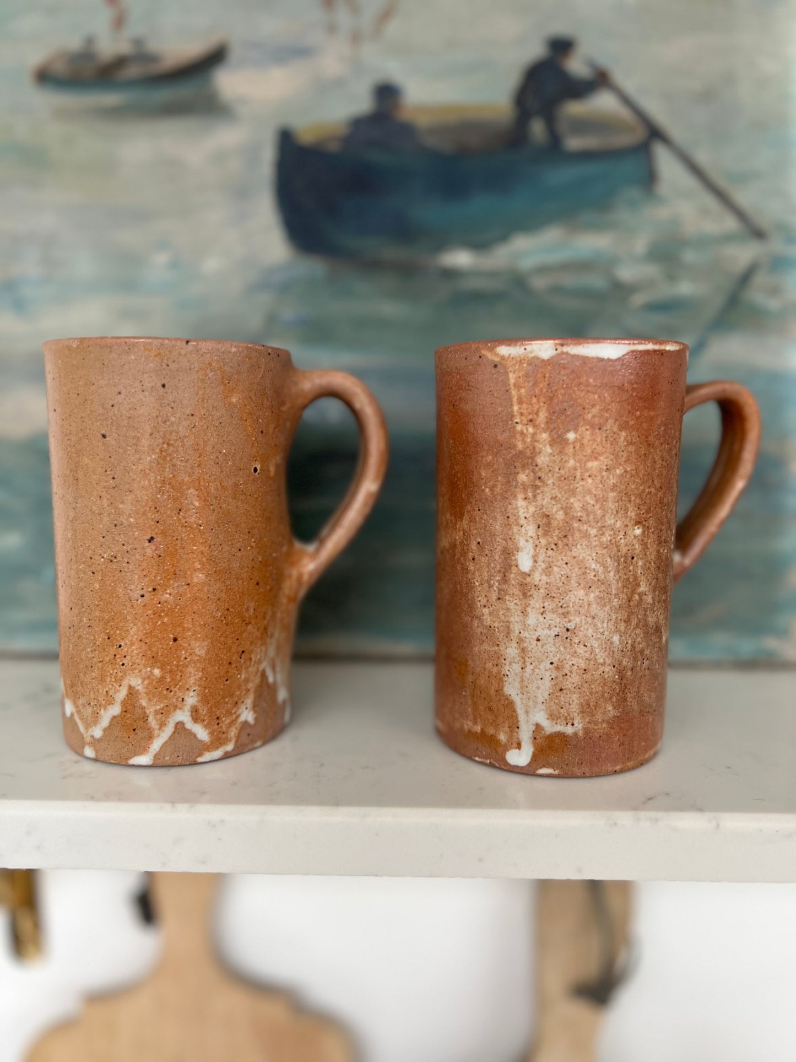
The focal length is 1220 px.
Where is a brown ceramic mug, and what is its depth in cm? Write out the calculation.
Position in the image: (567, 543)
Edge pixels: (535, 772), (599, 342)
Size in pixels = sqrt((599 - 535)**2 + (772 - 342)**2) = 435 px
True size ~ 13.0 cm
Distance = focal length * true size / size in pixels = 1220 * 13.0 / 435 = 36.5 cm
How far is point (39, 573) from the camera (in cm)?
47.8
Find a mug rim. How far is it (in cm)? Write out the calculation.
Position in the image: (567, 346)
Edge pixels: (437, 349), (688, 346)
Size in pixels = sqrt((688 - 437)**2 + (349 - 346)**2) = 251 px
True size ~ 7.2 cm
Distance = focal length * true size / size in pixels = 1220 * 7.2 / 251 = 35.0 cm
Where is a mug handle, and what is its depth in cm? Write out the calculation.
Position in the image: (363, 475)
Edge pixels: (299, 598), (350, 377)
Size in pixels = sqrt((350 - 299)**2 + (598 - 377)**2) = 227 px
True size ~ 7.3 cm
Distance = focal length * true size / size in pixels = 1220 * 7.3 / 227 = 39.2 cm
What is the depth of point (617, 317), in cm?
46.0
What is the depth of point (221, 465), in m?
0.366
